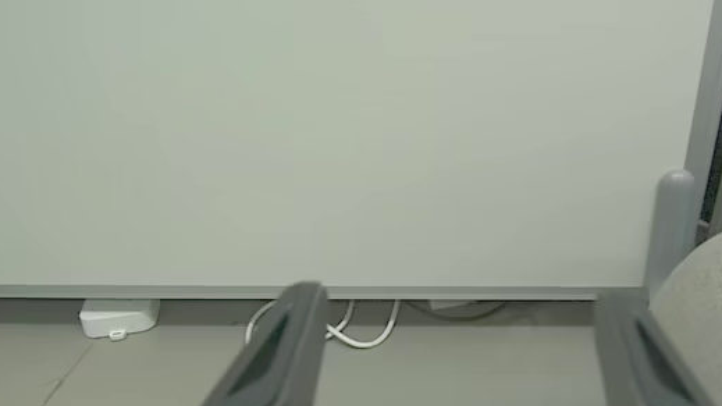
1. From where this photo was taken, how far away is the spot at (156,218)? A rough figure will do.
87 cm.
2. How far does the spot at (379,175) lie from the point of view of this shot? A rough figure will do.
79 cm.
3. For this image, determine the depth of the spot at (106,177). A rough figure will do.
85 cm.
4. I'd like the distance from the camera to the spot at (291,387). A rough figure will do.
9 cm.
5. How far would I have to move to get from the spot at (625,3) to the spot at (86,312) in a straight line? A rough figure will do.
78 cm.
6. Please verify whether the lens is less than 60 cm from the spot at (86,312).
No.
